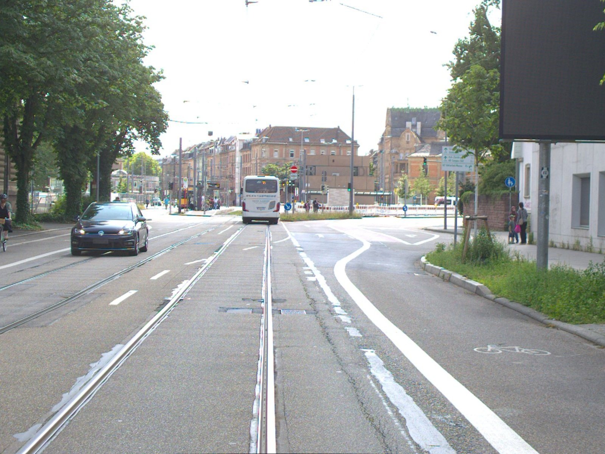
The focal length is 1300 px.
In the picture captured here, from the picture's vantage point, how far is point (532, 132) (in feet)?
81.1

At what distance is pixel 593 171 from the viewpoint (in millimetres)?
45369

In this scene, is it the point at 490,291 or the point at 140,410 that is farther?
the point at 490,291

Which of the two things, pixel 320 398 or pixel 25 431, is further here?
pixel 320 398

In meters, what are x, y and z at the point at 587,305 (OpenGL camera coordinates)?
(4.08, -1.13, -18.68)

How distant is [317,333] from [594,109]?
1118 cm

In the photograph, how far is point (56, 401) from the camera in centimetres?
978

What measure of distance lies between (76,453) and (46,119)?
5244cm

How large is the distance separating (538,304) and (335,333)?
6269 millimetres

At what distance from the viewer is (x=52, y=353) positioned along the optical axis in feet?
41.8

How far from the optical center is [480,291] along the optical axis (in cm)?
2487

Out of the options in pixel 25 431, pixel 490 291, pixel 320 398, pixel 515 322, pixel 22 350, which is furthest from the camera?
pixel 490 291

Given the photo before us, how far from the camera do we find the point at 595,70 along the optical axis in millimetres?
24582

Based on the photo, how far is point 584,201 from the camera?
153 ft

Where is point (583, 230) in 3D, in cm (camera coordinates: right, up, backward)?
(1006, -15, -4661)

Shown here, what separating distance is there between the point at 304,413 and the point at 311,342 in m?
4.76

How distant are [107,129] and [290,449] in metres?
69.2

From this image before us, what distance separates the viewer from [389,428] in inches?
348

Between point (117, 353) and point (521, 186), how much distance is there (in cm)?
6563

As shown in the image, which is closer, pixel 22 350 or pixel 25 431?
pixel 25 431

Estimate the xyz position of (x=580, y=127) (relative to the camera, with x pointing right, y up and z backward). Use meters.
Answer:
(5.27, 1.87, -24.61)

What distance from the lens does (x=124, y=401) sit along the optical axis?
993 cm

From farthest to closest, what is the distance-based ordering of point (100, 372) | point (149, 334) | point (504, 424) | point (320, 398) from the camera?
point (149, 334) > point (100, 372) > point (320, 398) > point (504, 424)
